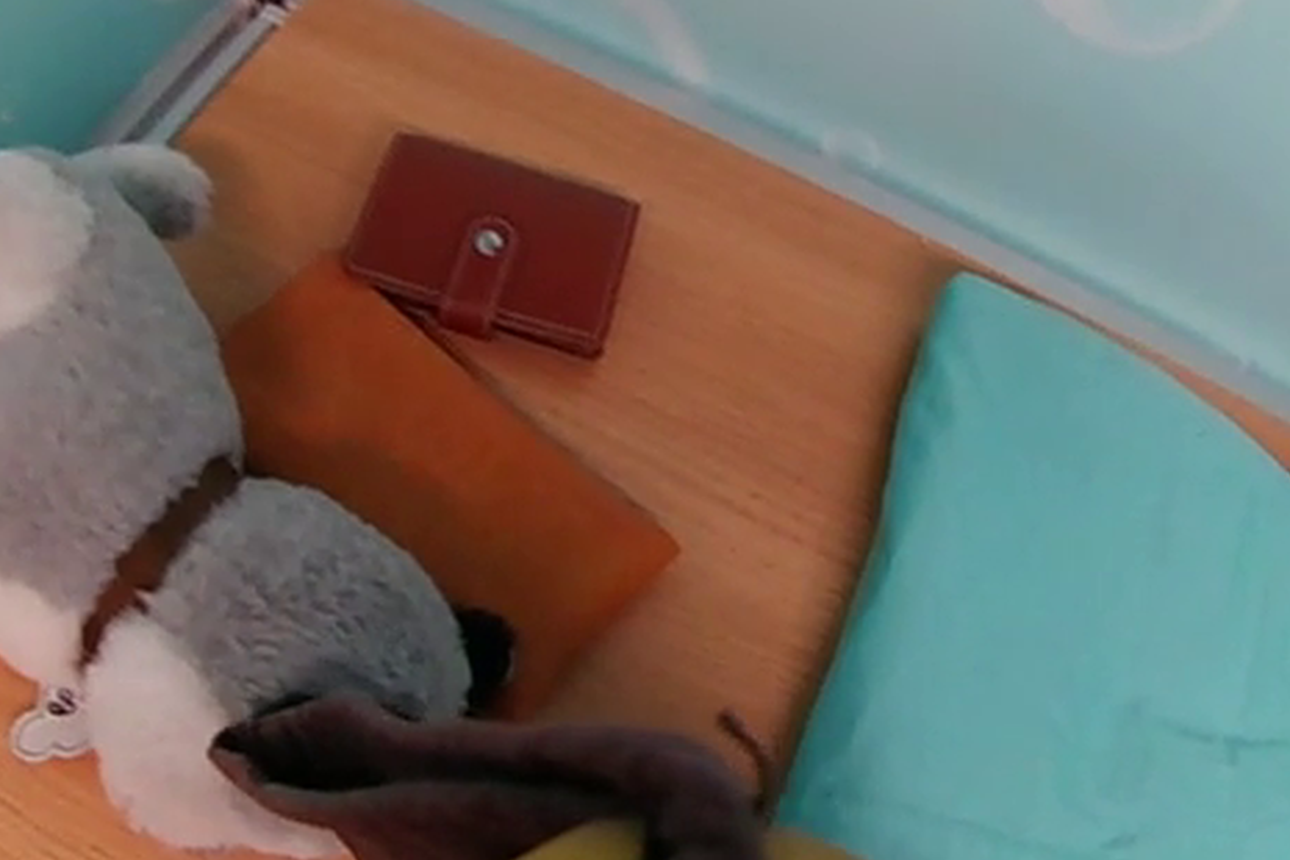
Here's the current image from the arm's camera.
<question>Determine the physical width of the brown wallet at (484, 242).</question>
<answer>approximately 10.4 centimetres</answer>
